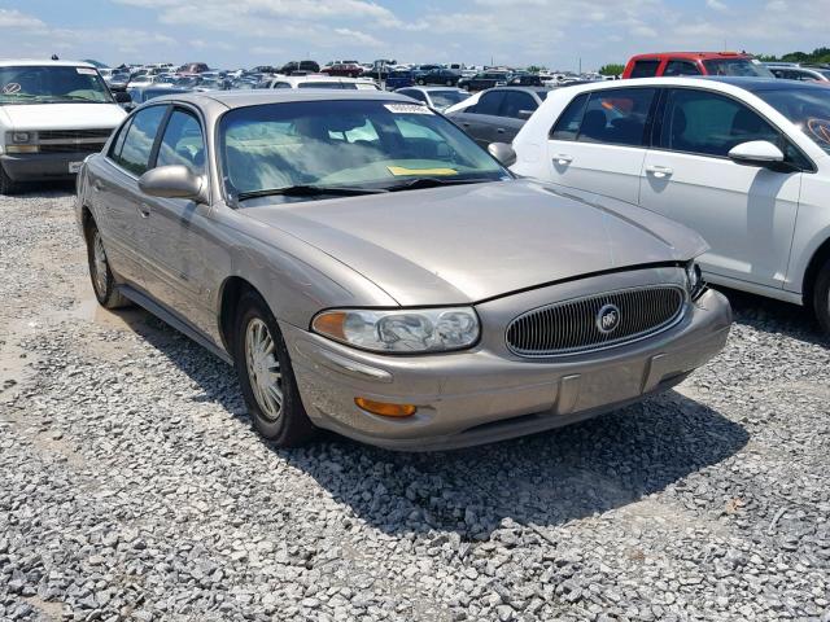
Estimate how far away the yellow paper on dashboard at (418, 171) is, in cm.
460.5
